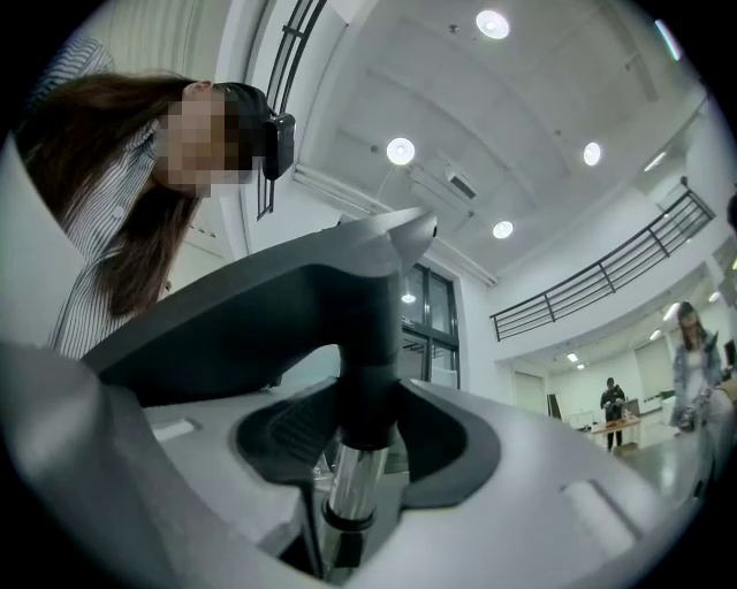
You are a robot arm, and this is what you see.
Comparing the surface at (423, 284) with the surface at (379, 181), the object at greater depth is the surface at (423, 284).
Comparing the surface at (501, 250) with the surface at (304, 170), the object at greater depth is the surface at (501, 250).
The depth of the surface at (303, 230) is three hundred twenty-seven centimetres.
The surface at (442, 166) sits three hundred twenty-four centimetres from the camera.
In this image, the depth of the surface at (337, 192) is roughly three hundred seventy-six centimetres.
